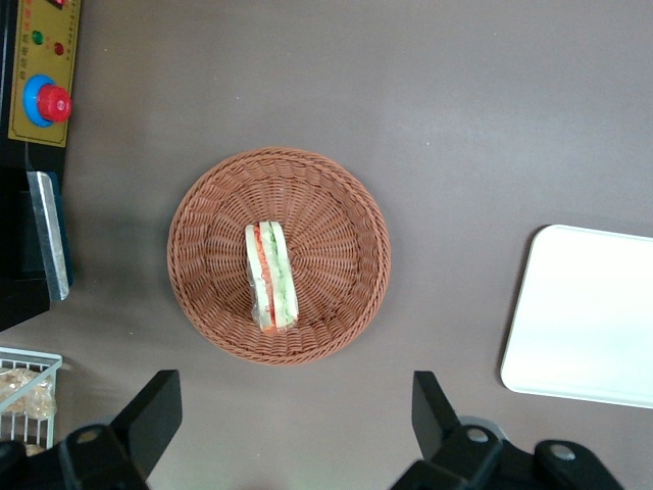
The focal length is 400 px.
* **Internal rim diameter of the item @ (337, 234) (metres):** 0.273 metres
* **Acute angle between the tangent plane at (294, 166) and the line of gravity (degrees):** 40 deg
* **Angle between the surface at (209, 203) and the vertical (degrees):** 35 deg
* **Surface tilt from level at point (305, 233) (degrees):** 3 deg
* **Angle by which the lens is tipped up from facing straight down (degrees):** 10 deg
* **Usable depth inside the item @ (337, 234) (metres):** 0.042 metres
